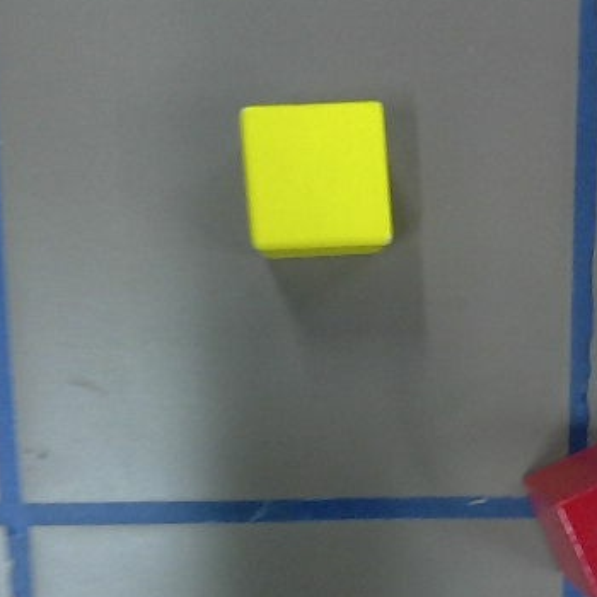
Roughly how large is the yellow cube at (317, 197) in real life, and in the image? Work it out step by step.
Real size ≈ 5.9 cm
Opposite edges: (311, 104), (321, 254)
Apparent size = sqrt((321 - 311)^2 + (254 - 104)^2) = 150 px
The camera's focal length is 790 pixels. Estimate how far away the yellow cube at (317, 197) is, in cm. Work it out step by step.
Depth = focal length * real size / apparent size = 790 * 5.9 / 150 = 31.1 cm
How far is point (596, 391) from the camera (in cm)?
40.5
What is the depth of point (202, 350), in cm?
39.8
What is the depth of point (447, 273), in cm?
39.5
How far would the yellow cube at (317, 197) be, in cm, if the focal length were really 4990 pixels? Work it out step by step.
Depth = focal length * real size / apparent size = 4990 * 5.9 / 150 = 196.3 cm
